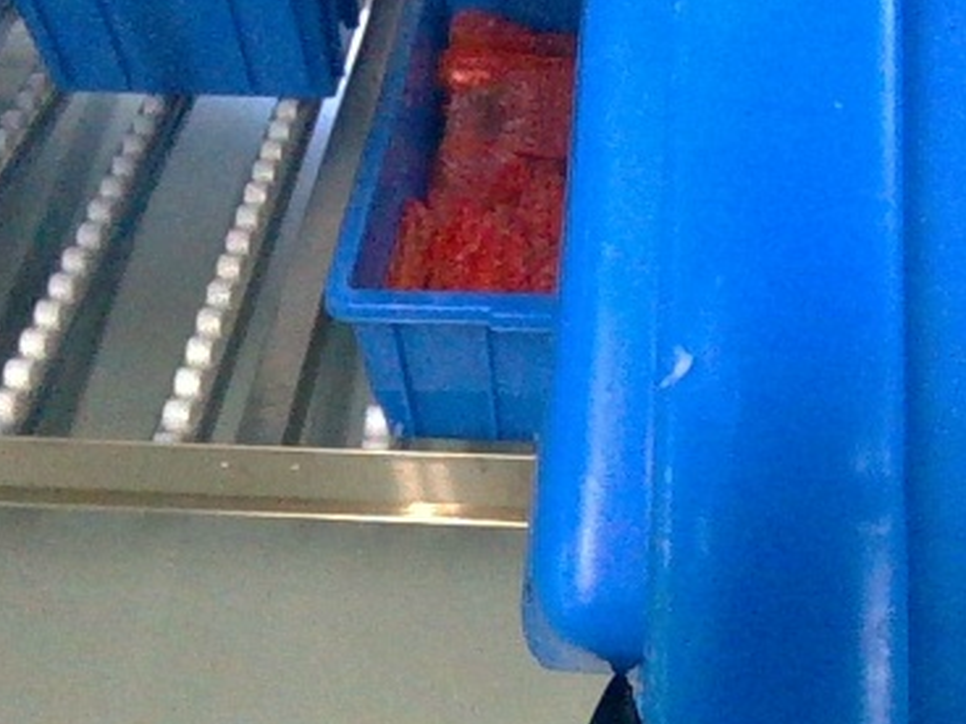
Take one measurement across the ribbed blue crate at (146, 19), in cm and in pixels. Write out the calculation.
Actual span ≈ 31.9 cm
Edge pixels: (25, 16), (342, 26)
Span in the image = sqrt((342 - 25)^2 + (26 - 16)^2) = 317 px
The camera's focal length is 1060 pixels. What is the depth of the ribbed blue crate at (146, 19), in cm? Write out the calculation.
Distance from the camera = focal length * actual span / span in the image = 1060 * 31.9 / 317 = 106.7 cm
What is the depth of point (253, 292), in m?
1.024
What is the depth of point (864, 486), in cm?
6.8
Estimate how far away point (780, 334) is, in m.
0.069
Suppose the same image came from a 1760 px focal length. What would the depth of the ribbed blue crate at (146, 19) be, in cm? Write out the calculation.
Distance from the camera = focal length * actual span / span in the image = 1760 * 31.9 / 317 = 177.1 cm
